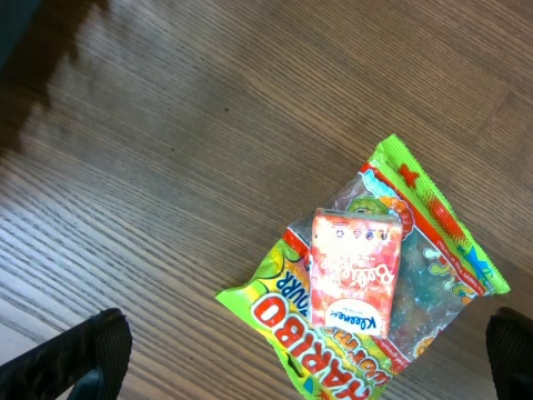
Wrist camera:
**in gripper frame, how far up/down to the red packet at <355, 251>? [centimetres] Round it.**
down 5 centimetres

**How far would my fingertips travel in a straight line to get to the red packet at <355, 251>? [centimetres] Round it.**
about 12 centimetres

